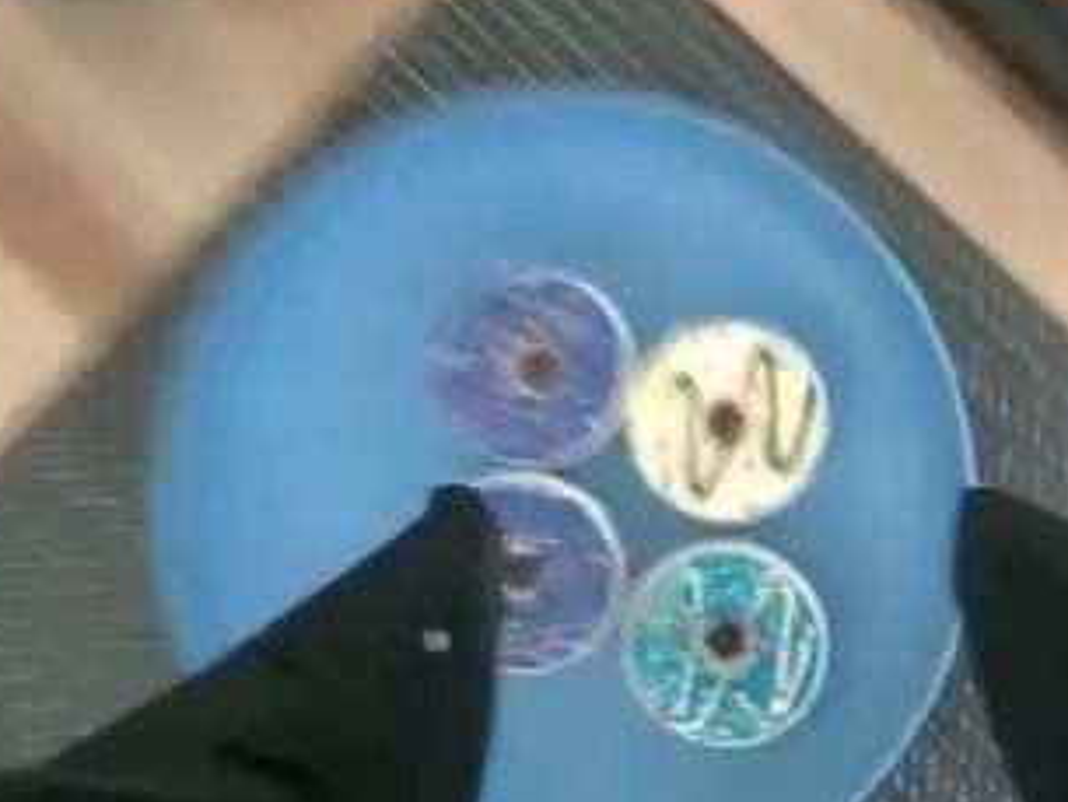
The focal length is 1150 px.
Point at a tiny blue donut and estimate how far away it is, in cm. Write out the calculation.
Position in the image: (726, 639)
Edges: (726, 541), (726, 747)
Size in the image = 747 - 541 = 206 px
True size: about 4.9 cm
Distance = focal length * true size / size in the image = 1150 * 4.9 / 206 = 27.4 cm
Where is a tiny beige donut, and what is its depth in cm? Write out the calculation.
Position in the image: (726, 401)
Edges: (728, 320), (728, 523)
Size in the image = 523 - 320 = 203 px
True size: about 4.9 cm
Distance = focal length * true size / size in the image = 1150 * 4.9 / 203 = 27.8 cm
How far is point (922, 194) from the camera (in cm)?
29.5
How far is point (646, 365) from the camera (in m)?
0.29
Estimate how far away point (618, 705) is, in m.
0.29
